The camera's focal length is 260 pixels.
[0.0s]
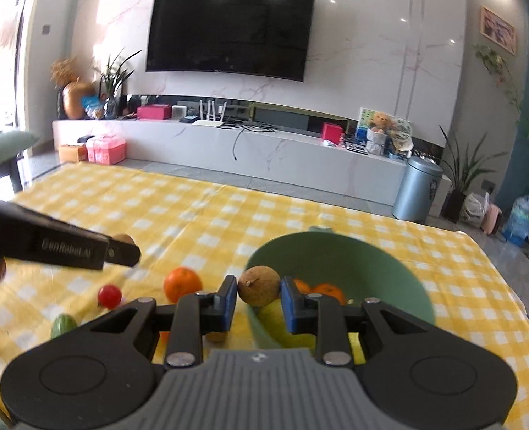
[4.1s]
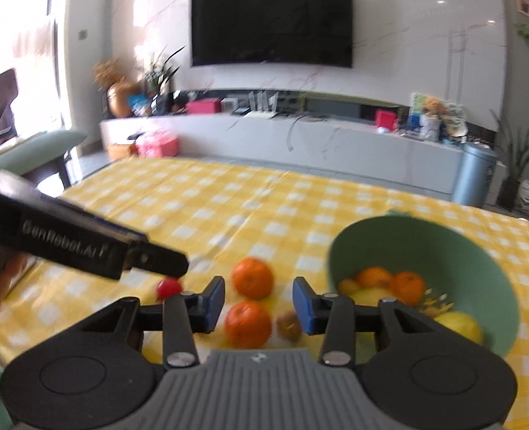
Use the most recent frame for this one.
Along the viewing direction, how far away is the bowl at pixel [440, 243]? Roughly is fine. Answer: about 25 cm
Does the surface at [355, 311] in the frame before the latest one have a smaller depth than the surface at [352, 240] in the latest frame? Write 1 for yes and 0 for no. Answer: 1
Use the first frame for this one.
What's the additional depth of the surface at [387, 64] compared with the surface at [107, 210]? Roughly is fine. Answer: about 108 cm
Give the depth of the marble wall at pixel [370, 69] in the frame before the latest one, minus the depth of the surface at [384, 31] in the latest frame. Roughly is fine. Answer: 23 cm
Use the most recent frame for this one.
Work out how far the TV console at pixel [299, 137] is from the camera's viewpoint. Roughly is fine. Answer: about 167 cm
